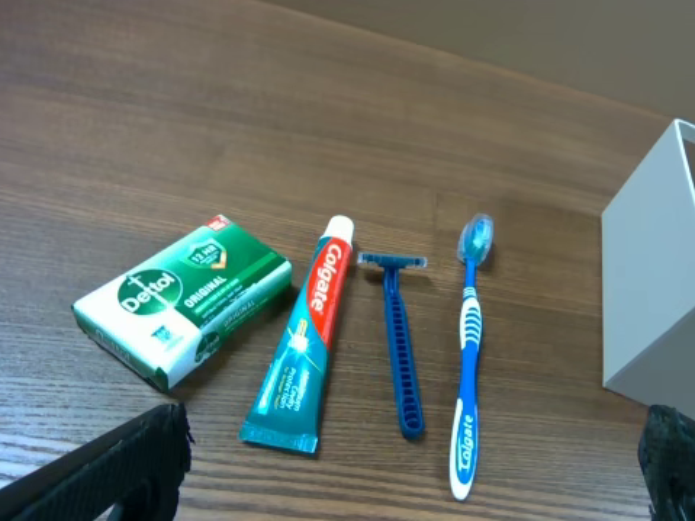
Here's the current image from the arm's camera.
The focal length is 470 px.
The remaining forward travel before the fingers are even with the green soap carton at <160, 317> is 10.9 cm.
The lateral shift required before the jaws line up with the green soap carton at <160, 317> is 11.7 cm left.
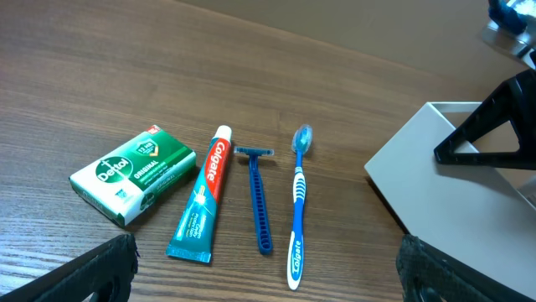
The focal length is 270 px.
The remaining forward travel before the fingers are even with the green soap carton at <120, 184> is 10.9 cm.
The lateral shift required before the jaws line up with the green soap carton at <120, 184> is 11.6 cm left.
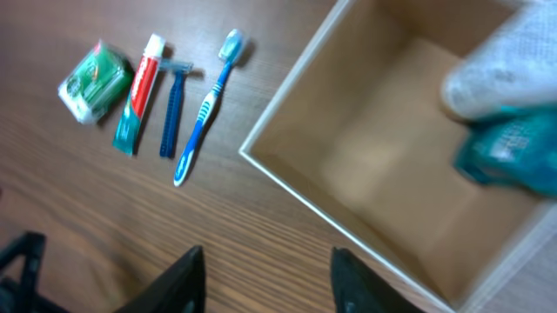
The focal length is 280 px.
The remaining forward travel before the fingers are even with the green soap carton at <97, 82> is 26.7 cm.
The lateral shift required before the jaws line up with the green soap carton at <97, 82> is 21.4 cm left.
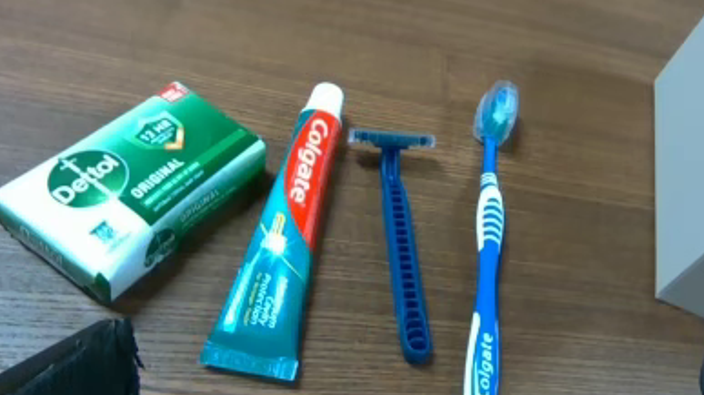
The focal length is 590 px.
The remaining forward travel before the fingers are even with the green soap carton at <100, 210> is 10.9 cm.
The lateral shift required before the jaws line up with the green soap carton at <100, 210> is 11.7 cm left.
